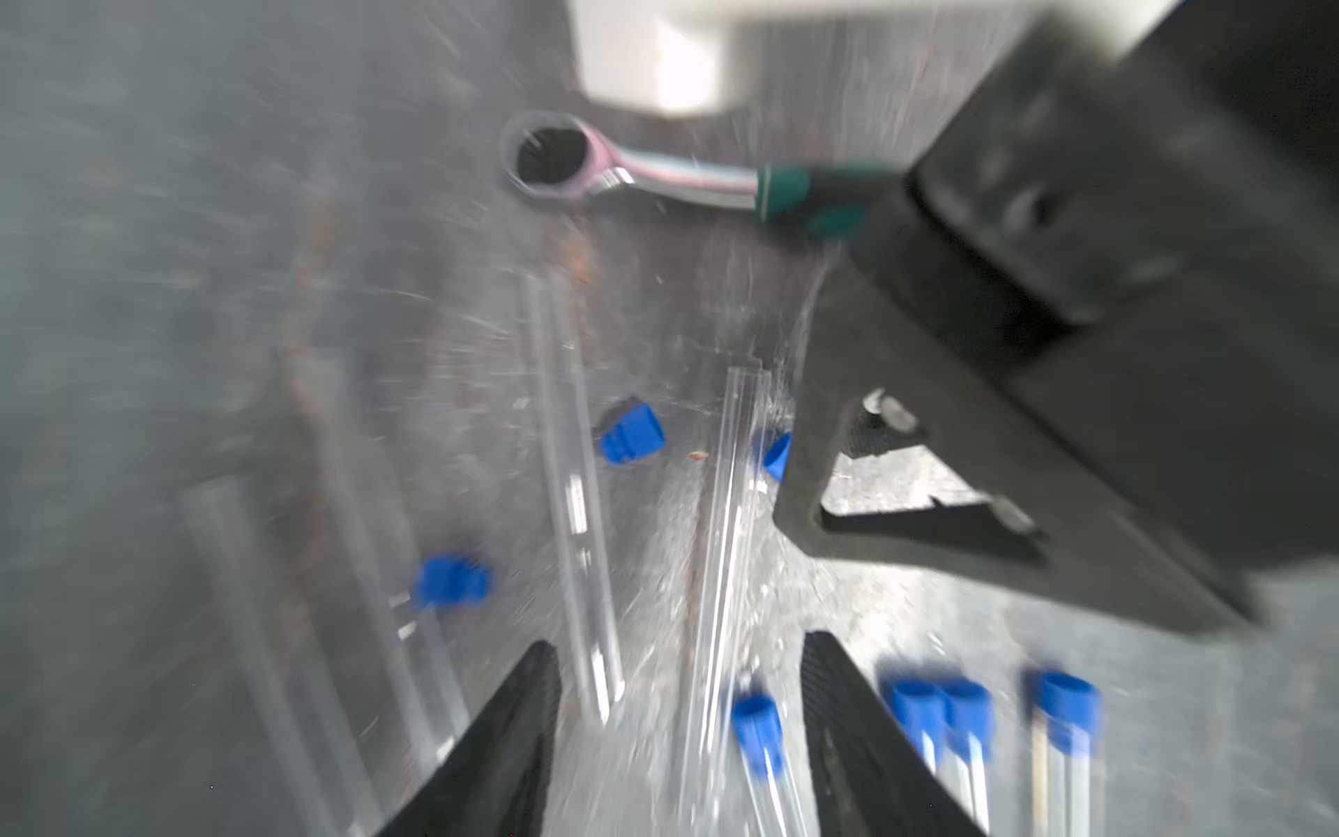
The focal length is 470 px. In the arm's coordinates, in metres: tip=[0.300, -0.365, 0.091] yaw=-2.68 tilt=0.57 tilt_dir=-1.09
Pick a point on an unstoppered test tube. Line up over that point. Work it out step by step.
Unstoppered test tube: pixel (717, 550)
Going straight down, the gripper lands at: (679, 578)
Offset right in the picture: about 0.013 m
Offset up in the picture: about 0.009 m
Picture right, in the arm's axes = (cos(yaw), sin(yaw)) = (cos(-2.68), sin(-2.68)) = (-0.895, -0.445)
Picture up, in the arm's axes = (-sin(yaw), cos(yaw)) = (0.445, -0.895)
Move = offset right * picture right + offset up * picture up = 0.013 * (-0.895, -0.445) + 0.009 * (0.445, -0.895) = (-0.008, -0.014) m
Goal = tip + move = (0.300, -0.365) + (-0.008, -0.014) = (0.292, -0.379) m
Length of the move = sqrt((-0.008)^2 + (-0.014)^2) = 0.016 m
Lined up already (within 0.02 m)? 0.016 < 0.02, so yes
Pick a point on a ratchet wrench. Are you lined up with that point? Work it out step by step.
Ratchet wrench: pixel (652, 175)
Going straight down, the gripper lands at: (679, 578)
Offset right in the picture: about -0.008 m
Offset up in the picture: about 0.134 m
Picture right, in the arm's axes = (cos(yaw), sin(yaw)) = (cos(-2.68), sin(-2.68)) = (-0.895, -0.445)
Picture up, in the arm's axes = (-sin(yaw), cos(yaw)) = (0.445, -0.895)
Move = offset right * picture right + offset up * picture up = -0.008 * (-0.895, -0.445) + 0.134 * (0.445, -0.895) = (0.067, -0.116) m
Goal = tip + move = (0.300, -0.365) + (0.067, -0.116) = (0.367, -0.481) m
Length of the move = sqrt(0.067^2 + (-0.116)^2) = 0.134 m
Lined up (within 0.02 m)? 0.134 >= 0.02, so no
